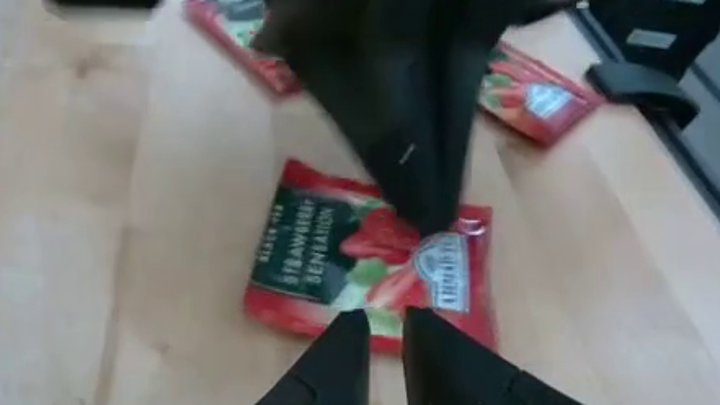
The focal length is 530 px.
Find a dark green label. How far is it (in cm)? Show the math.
Pixel: (304, 267)
Edges: (264, 233), (354, 258)
Size in pixels = sqrt((354 - 264)^2 + (258 - 233)^2) = 93 px
True size ≈ 2.9 cm
Distance from the camera = focal length * true size / size in pixels = 530 * 2.9 / 93 = 16.5 cm
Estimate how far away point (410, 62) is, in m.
0.140
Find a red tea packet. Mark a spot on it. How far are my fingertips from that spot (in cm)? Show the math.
Where the fingertips would meet: at (381, 321), depth ≈ 11.0 cm
Red tea packet: at (345, 258), depth ≈ 16.6 cm
Ahead = object depth - fingertip depth = 16.6 - 11.0 = 5.6 cm
Right of the fingertips ≈ -0.6 cm
Down from the fingertips ≈ -1.0 cm
Total distance = sqrt(ahead^2 + right^2 + down^2) = sqrt(5.6^2 + (-0.6)^2 + (-1.0)^2) = 5.7 cm
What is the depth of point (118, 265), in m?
0.152
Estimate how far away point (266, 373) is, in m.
0.140
